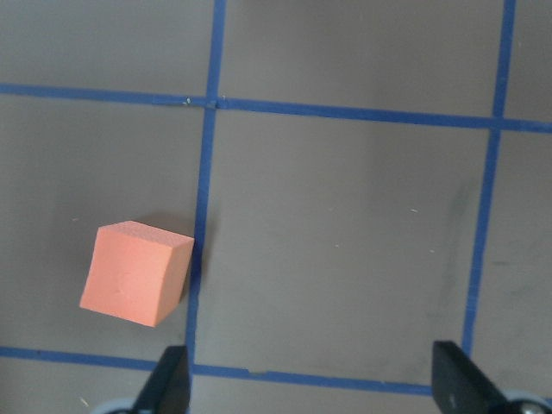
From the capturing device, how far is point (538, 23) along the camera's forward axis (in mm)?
329

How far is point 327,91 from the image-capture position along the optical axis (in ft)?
1.114

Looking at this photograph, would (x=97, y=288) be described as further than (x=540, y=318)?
No

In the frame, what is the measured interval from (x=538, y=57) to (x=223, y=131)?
0.270 meters

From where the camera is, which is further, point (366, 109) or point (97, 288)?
point (366, 109)

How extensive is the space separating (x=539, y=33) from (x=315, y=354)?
1.091 feet

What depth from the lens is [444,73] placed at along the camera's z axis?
335mm

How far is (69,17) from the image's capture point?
342 millimetres

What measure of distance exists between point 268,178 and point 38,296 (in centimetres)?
23.5

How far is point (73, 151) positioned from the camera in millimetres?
351

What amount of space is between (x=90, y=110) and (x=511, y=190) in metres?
0.369

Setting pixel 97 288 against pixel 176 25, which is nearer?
pixel 97 288

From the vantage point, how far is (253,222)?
1.147 ft

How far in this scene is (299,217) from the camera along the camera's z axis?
0.348 m

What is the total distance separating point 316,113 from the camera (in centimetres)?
34.1

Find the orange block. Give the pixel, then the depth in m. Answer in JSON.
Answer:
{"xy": [136, 272], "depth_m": 0.293}

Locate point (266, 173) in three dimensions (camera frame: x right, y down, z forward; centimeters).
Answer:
(-0.9, -3.0, 34.6)

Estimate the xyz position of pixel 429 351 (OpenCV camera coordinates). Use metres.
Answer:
(0.134, 0.126, 0.352)
